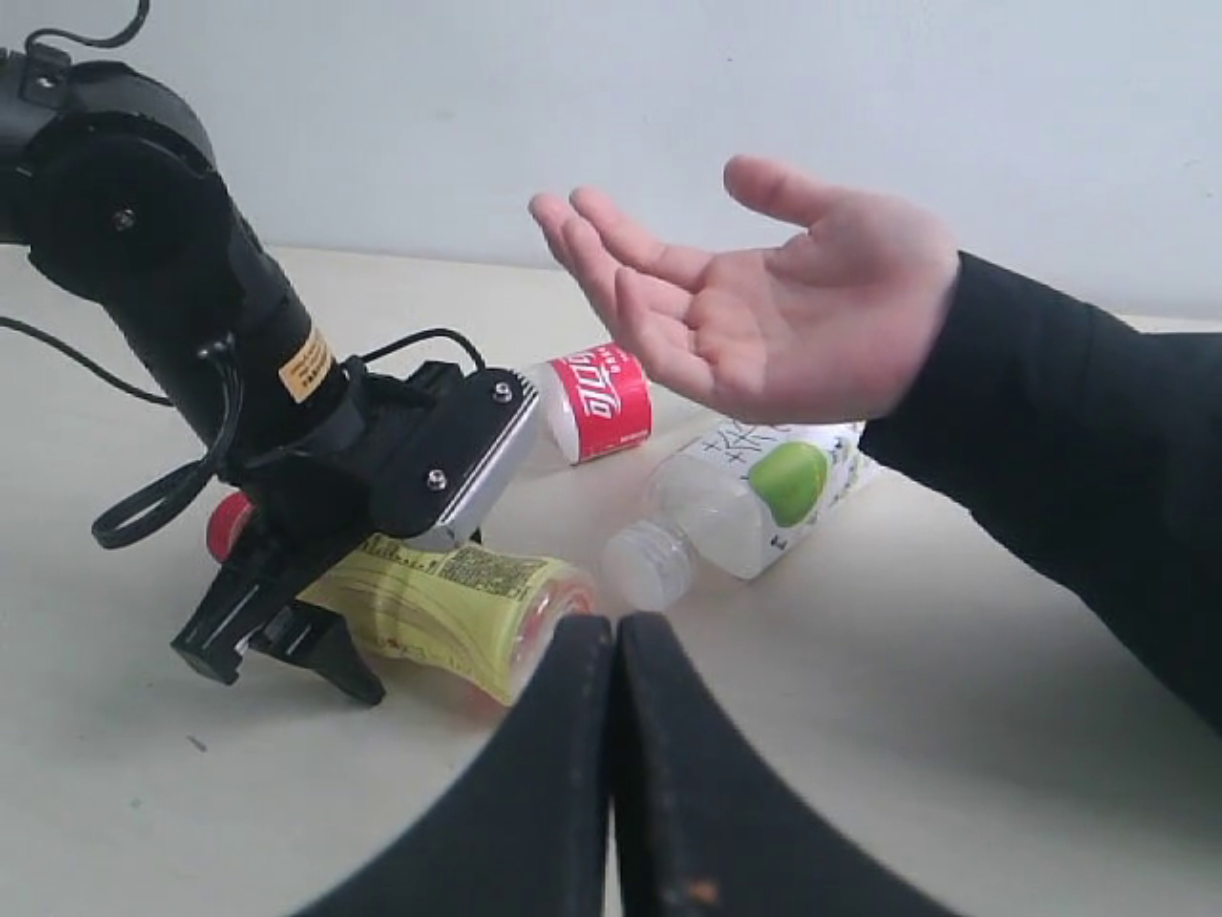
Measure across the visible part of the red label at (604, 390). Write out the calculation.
Physical span ≈ 6.3 cm
Opposite edges: (591, 348), (622, 448)
Span in the image = √((622 - 591)² + (448 - 348)²) = 105 px
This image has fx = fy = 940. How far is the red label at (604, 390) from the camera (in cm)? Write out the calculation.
Distance from the camera = focal length · physical span / span in the image = 940 · 6.3 / 105 = 56.4 cm
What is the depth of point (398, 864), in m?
0.066
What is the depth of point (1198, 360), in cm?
29.6
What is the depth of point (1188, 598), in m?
0.290
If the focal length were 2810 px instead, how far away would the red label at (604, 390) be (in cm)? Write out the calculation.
Distance from the camera = focal length · physical span / span in the image = 2810 · 6.3 / 105 = 168.6 cm
